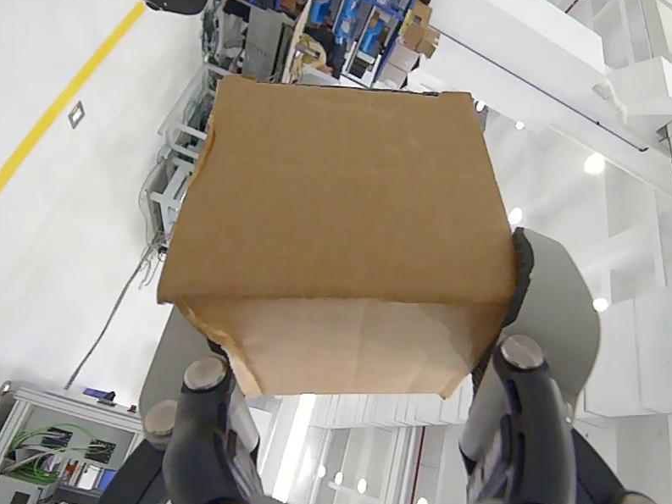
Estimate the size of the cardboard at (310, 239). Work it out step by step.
Real size ~ 7.9 cm
Edge pixels: (175, 230), (512, 254)
Apparent size = sqrt((512 - 175)**2 + (254 - 230)**2) = 338 px
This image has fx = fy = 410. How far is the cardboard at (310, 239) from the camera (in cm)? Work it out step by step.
Distance = focal length * real size / apparent size = 410 * 7.9 / 338 = 9.6 cm
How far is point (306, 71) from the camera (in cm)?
401.9
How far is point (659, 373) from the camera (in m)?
3.229
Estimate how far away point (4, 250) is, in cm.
193.4
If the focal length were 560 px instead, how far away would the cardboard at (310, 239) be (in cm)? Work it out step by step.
Distance = focal length * real size / apparent size = 560 * 7.9 / 338 = 13.1 cm
